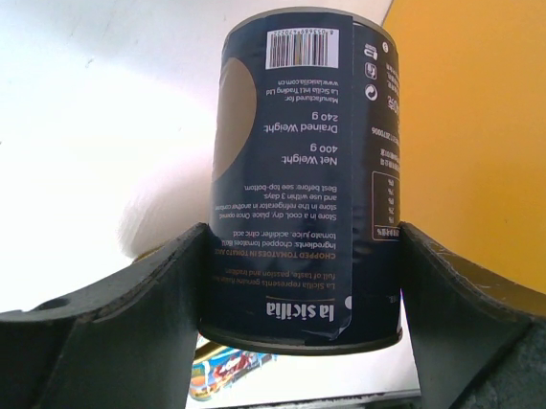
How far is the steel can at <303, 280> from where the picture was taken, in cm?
10.6

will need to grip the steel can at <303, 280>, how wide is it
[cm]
6.3

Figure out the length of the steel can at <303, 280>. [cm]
10.7

